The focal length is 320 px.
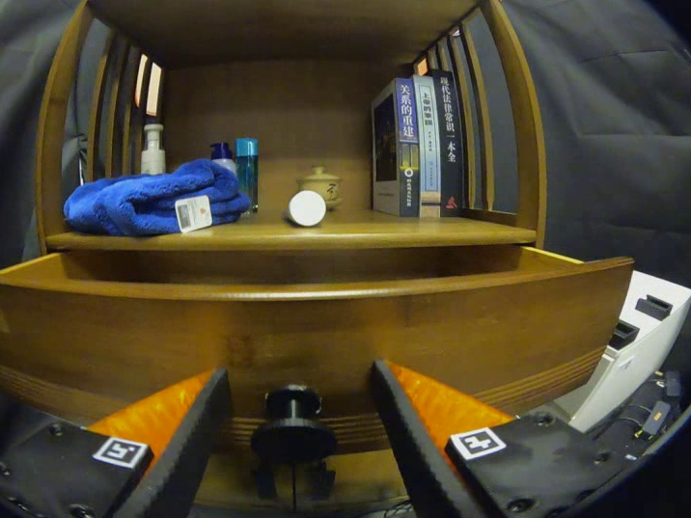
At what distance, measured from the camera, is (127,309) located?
0.446ft

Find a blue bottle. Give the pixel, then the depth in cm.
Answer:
(247, 164), 52.9 cm

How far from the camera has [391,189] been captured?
515 mm

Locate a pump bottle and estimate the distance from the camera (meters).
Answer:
(152, 148), 0.472 meters

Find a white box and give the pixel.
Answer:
[643, 343]

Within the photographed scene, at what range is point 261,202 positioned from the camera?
650 millimetres

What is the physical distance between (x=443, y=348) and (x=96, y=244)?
1.068 feet

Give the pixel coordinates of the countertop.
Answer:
[345, 230]

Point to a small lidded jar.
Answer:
[319, 185]

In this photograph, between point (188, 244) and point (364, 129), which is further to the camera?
point (364, 129)

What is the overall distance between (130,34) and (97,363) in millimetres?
604

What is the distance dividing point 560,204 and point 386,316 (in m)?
1.43

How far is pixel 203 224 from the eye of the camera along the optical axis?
319 millimetres

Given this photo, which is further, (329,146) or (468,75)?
(329,146)

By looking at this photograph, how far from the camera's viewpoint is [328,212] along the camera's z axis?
1.785 feet

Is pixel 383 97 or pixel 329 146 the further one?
pixel 329 146

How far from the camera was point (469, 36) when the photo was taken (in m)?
0.38

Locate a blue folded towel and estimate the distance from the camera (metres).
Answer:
(149,200), 0.247 metres

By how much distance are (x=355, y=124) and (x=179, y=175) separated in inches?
17.84

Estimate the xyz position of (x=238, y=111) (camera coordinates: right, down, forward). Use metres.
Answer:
(-0.222, -0.371, 0.590)

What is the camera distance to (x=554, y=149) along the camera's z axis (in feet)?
3.68

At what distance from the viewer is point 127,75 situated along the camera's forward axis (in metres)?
0.36

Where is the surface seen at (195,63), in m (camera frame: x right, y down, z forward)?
(-0.320, -0.512, 0.522)
